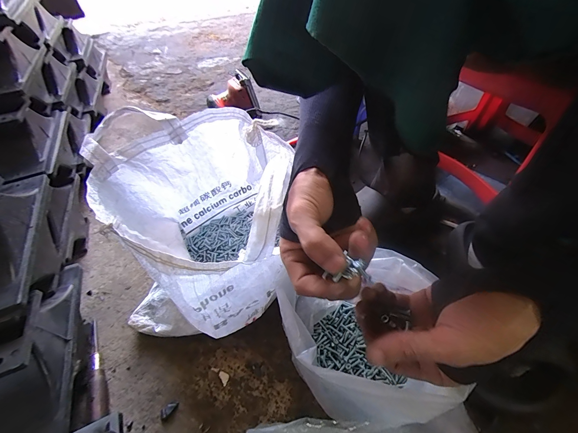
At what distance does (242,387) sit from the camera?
0.37 metres

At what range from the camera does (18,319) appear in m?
0.29

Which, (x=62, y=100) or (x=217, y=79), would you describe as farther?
(x=217, y=79)

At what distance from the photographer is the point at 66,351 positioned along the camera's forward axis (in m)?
0.33

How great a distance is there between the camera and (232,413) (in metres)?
0.35

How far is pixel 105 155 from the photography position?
14.47 inches

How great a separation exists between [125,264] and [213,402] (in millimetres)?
294

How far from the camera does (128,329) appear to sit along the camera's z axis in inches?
17.02

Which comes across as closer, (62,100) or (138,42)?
(62,100)

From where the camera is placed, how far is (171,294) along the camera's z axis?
0.995 feet

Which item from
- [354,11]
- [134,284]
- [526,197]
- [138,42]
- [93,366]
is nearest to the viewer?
[354,11]

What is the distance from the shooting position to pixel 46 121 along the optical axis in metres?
0.55

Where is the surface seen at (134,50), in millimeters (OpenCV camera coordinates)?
(-826, -887, 1491)

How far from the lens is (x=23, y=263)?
0.32m

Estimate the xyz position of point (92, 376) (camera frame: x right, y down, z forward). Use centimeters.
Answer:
(-26.3, 21.5, 37.4)

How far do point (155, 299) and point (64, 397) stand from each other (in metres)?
0.15

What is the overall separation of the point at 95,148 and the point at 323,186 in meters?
0.31

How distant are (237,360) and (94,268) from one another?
12.62 inches

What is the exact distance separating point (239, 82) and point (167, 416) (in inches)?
31.59

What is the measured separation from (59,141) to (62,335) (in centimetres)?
39.0

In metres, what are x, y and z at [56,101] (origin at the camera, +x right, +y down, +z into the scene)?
(-0.544, -0.271, 0.656)

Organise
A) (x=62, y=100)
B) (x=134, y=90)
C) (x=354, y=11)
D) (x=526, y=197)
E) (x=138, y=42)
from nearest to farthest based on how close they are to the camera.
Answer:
(x=354, y=11)
(x=526, y=197)
(x=62, y=100)
(x=134, y=90)
(x=138, y=42)
